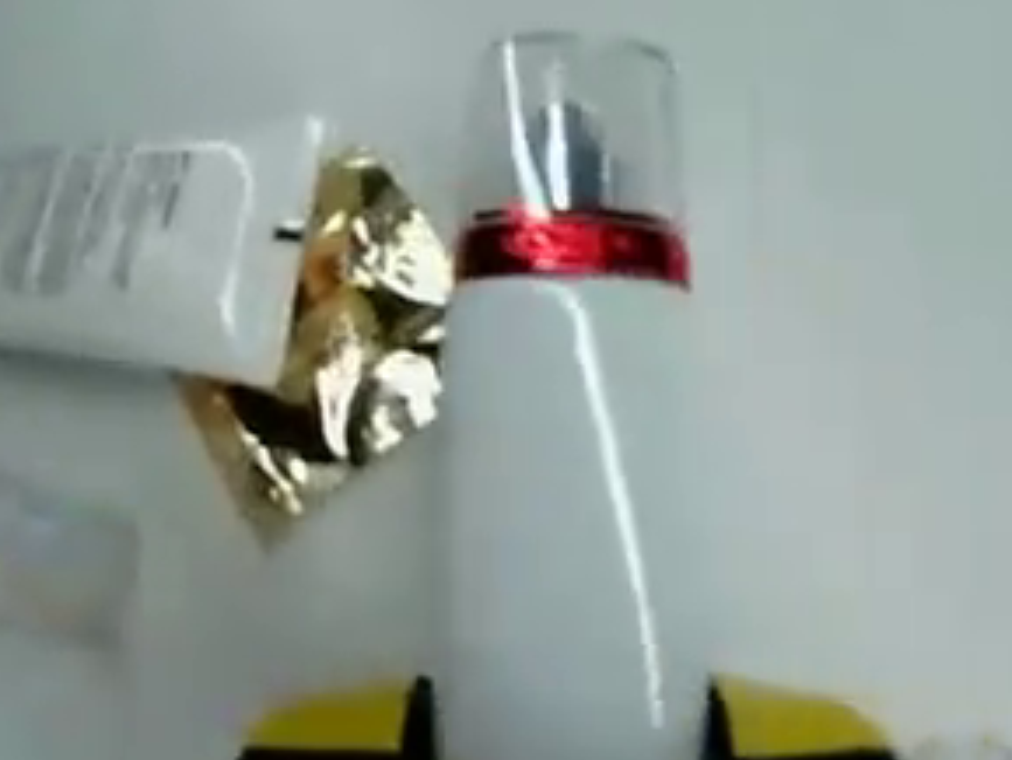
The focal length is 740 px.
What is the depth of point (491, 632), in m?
0.094
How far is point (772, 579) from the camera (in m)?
0.127
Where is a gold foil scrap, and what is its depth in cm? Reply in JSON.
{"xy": [355, 390], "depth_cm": 13.8}
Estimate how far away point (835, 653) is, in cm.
12.3
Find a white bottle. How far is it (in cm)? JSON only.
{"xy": [572, 677], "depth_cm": 9.0}
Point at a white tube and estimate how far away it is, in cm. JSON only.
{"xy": [145, 257], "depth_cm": 12.6}
